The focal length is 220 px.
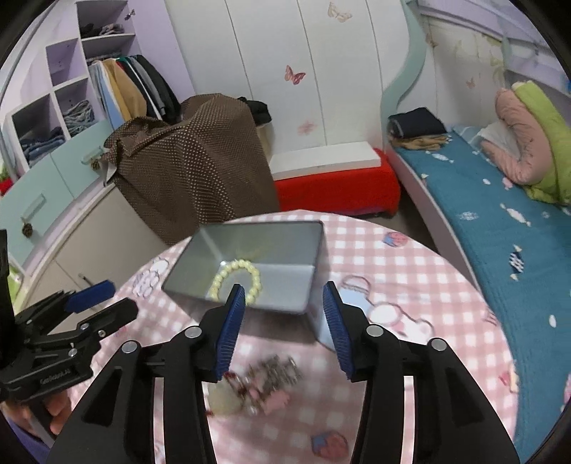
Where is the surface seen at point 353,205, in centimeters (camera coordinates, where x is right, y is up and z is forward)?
(41.5, 18.4, 122.4)

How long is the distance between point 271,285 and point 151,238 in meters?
0.96

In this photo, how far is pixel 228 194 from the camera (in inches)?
29.98

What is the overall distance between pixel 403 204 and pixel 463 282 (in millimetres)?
1317

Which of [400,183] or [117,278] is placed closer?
[117,278]

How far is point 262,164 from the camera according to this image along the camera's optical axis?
3.437ft

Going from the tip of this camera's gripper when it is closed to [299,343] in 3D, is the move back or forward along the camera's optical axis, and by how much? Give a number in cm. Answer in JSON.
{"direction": "forward", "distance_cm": 6.0}

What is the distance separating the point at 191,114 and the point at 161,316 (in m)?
1.13

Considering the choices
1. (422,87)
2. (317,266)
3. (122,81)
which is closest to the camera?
(317,266)

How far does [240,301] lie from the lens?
0.350 feet

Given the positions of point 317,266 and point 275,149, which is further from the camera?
point 275,149

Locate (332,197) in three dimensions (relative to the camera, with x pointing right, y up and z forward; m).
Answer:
(0.288, 0.224, 1.202)

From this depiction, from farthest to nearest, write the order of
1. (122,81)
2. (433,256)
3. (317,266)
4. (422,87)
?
(422,87)
(122,81)
(433,256)
(317,266)

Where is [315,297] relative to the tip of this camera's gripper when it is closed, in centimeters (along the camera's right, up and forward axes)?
(2.5, -0.9, 3.5)

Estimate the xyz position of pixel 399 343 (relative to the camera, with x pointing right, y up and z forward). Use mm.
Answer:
(42, -38, 65)

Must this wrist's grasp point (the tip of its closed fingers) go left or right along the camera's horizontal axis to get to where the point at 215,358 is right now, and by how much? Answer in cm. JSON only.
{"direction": "left", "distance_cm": 2.4}

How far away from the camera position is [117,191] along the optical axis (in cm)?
75.9

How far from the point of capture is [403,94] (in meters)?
1.00

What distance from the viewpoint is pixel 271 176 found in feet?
3.74

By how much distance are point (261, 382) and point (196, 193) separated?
2.240ft

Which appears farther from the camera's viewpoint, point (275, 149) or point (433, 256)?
point (275, 149)

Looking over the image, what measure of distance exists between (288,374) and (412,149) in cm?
124.0

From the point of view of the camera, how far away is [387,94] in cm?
102.9

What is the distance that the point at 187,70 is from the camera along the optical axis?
1.00 metres

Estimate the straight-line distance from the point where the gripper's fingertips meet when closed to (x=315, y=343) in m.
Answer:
0.09

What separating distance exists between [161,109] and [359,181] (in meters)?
1.20

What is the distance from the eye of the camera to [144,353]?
0.215 feet
